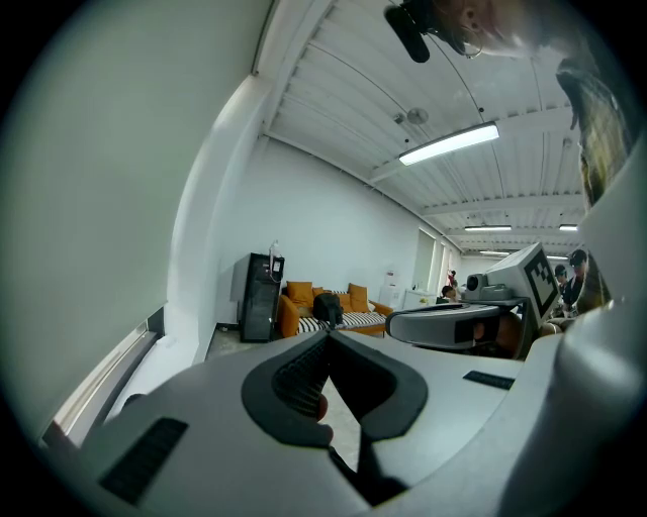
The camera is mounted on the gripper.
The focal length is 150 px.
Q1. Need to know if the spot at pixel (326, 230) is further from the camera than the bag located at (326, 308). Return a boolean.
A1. true

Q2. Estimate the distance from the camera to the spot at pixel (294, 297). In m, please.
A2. approx. 1.90 metres

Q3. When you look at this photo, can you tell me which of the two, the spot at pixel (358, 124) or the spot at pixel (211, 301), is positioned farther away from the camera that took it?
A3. the spot at pixel (358, 124)

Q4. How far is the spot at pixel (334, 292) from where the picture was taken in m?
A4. approx. 2.33 metres

